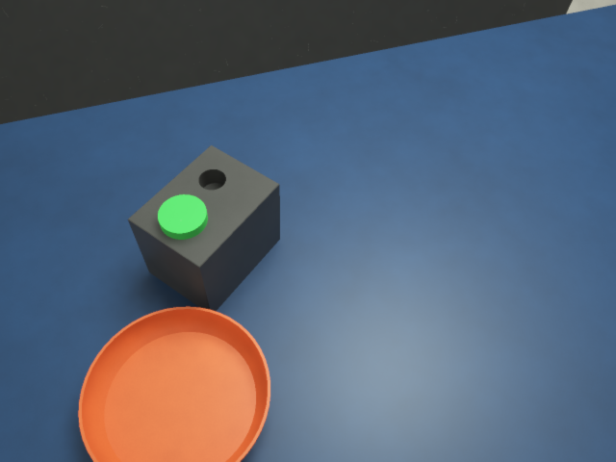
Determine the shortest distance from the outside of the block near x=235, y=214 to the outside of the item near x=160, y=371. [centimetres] Approx. 0.6 centimetres
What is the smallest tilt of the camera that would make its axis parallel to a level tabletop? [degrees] Approx. 55 deg
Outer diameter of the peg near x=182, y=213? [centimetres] Approx. 3.2 centimetres
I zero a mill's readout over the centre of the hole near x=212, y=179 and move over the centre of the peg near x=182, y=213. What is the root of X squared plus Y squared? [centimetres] Approx. 3.9 centimetres
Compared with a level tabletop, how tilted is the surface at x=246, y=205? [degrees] Approx. 0 deg
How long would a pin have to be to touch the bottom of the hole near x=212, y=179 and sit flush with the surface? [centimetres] Approx. 1.6 centimetres
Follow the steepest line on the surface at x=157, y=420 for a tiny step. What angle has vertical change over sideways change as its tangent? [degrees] Approx. 0 deg
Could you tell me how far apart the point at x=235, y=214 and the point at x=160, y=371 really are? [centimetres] Approx. 12.0 centimetres
